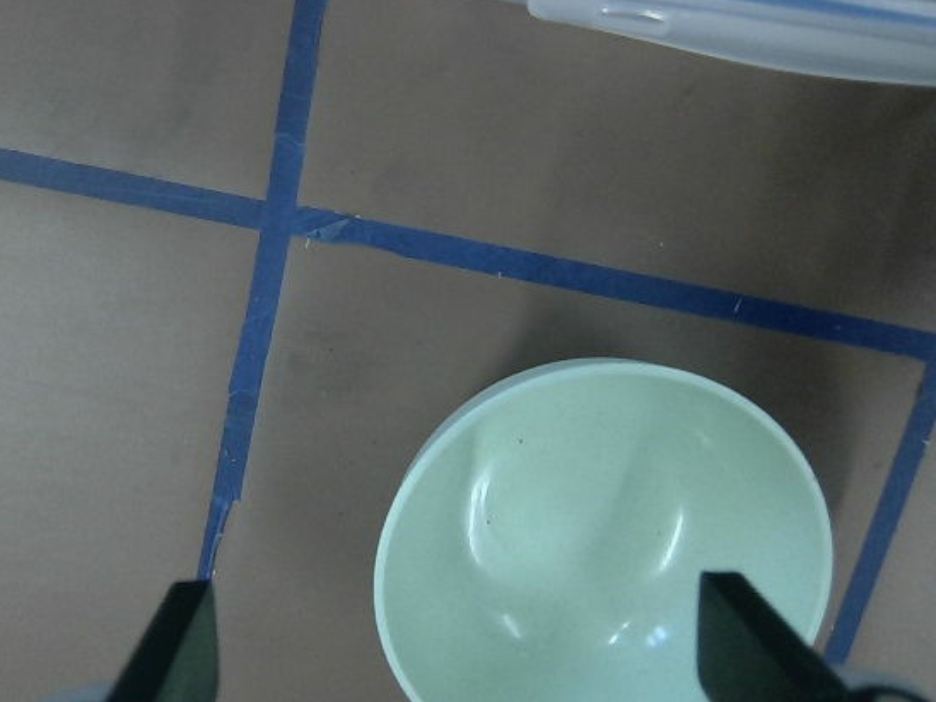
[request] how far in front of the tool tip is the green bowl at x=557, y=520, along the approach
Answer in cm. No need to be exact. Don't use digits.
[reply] Twelve centimetres.
